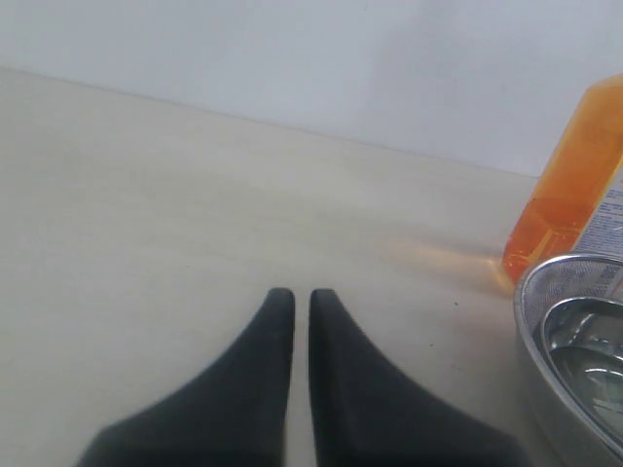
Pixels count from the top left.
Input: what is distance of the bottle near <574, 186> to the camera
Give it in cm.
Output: 40.2 cm, roughly.
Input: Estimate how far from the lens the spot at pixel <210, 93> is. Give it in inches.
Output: It's about 26.2 in away.
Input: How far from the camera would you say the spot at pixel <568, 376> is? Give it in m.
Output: Looks like 0.352 m.
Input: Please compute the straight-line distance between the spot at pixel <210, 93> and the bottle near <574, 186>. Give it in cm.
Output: It's about 46.5 cm.
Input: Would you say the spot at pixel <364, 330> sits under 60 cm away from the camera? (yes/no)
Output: Yes.
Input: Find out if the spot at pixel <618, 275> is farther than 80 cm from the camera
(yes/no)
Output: No.
